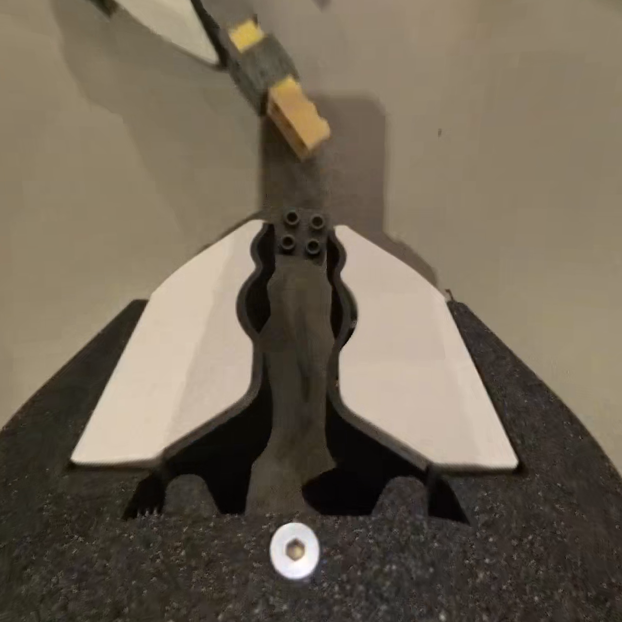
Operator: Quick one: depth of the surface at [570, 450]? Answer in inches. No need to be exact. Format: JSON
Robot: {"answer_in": 3}
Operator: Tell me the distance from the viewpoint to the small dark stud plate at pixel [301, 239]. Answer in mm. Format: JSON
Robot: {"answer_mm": 131}
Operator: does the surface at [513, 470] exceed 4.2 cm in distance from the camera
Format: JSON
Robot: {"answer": true}
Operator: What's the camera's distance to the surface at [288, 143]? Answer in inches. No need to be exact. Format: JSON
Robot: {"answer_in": 6}
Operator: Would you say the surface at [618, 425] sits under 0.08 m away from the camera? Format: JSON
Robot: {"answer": false}
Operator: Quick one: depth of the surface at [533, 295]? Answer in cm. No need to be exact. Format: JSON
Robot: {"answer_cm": 17}
